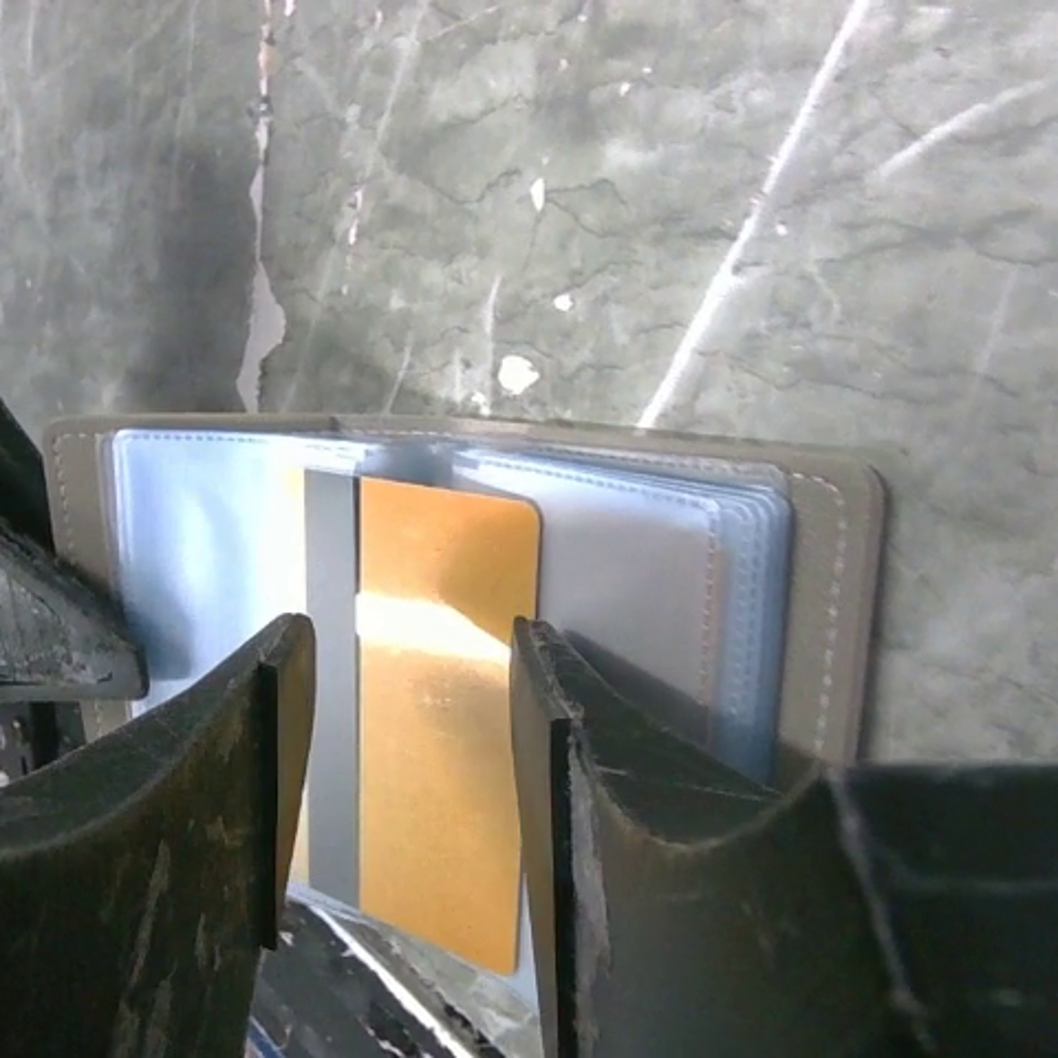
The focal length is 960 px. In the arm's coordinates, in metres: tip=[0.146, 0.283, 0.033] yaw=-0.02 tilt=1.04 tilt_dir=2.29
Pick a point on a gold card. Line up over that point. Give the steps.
Gold card: pixel (448, 541)
Spot straight below the gripper: (472, 629)
Error right in the image ≈ -0.004 m
Error up in the image ≈ 0.015 m
Image right, in the arm's axes = (cos(yaw), sin(yaw)) = (cos(-0.02), sin(-0.02)) = (1.000, -0.020)
Image up, in the arm's axes = (-sin(yaw), cos(yaw)) = (0.020, 1.000)
Move = error right × image right + error up × image up = -0.004 × (1.000, -0.020) + 0.015 × (0.020, 1.000) = (-0.004, 0.015) m
Target = tip + move = (0.146, 0.283) + (-0.004, 0.015) = (0.142, 0.298) m
Distance to move = √((-0.004)² + 0.015²) = 0.016 m
Already lined up (within 0.02 m)? 0.016 < 0.02, so yes
